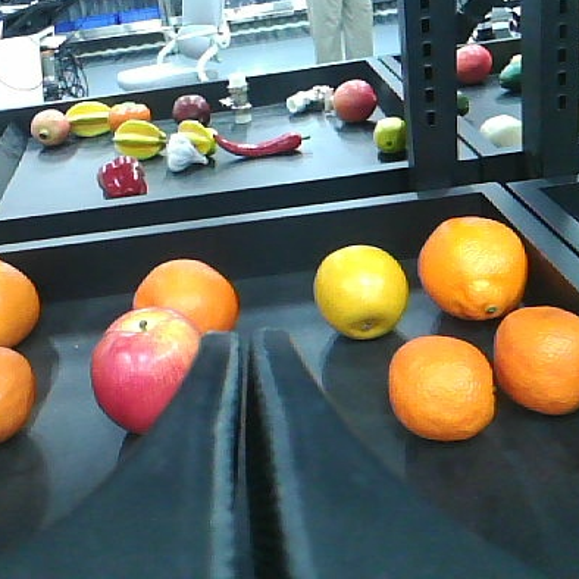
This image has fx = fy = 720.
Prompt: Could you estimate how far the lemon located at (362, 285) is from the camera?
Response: ~629 mm.

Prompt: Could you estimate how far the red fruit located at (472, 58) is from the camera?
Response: ~1457 mm.

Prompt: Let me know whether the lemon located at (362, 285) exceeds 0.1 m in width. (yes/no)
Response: No.

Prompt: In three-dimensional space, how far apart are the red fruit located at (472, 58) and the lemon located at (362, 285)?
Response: ~974 mm.

